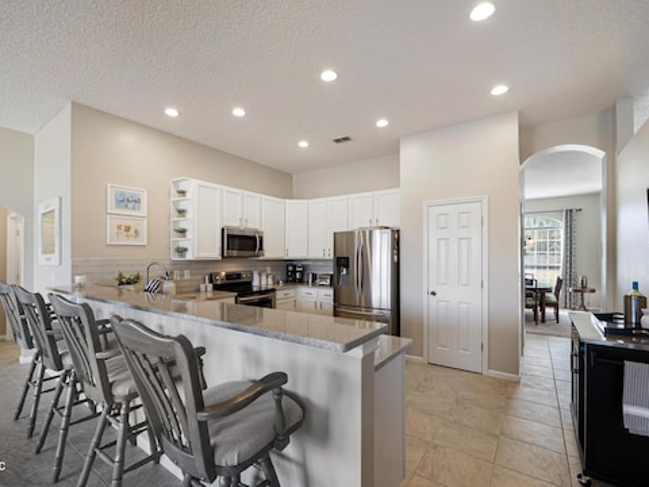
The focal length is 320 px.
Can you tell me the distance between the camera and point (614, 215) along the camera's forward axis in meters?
3.60

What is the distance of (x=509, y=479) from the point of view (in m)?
2.07

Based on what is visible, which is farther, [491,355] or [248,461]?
[491,355]

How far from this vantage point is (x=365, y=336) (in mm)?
1237

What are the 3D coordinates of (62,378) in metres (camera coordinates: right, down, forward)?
(-1.84, 0.95, 2.19)

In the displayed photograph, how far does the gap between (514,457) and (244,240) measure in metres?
3.91

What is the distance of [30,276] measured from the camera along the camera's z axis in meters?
4.03

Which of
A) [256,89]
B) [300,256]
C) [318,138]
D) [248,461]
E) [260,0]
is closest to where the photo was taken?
[248,461]

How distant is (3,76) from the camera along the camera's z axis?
278cm

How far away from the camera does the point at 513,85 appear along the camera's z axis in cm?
312

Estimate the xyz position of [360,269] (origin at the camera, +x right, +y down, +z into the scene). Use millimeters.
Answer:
(483, 366, 4500)

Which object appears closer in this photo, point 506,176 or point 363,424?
point 363,424

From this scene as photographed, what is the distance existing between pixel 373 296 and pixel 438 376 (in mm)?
1216

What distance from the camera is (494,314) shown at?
3.80 meters

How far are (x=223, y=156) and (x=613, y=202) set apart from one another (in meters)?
4.98

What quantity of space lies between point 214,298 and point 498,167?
12.1 ft

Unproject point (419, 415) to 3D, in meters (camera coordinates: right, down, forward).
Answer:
(0.82, 1.50, 2.84)

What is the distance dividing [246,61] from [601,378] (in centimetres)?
331

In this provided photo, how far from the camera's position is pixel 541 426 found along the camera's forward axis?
2708 mm

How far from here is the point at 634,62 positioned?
2.78m

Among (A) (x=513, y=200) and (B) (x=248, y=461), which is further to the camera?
(A) (x=513, y=200)

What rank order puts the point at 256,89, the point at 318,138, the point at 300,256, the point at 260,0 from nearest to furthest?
the point at 260,0 < the point at 256,89 < the point at 318,138 < the point at 300,256

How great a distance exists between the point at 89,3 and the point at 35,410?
2.91 meters
